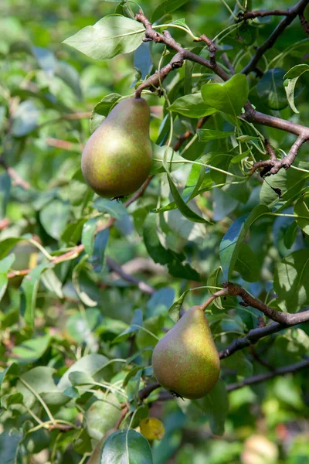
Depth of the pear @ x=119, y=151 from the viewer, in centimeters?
76.8

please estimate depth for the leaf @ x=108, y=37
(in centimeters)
80.7

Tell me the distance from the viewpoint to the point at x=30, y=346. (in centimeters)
112.1

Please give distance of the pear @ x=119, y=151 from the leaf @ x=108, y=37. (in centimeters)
11.6

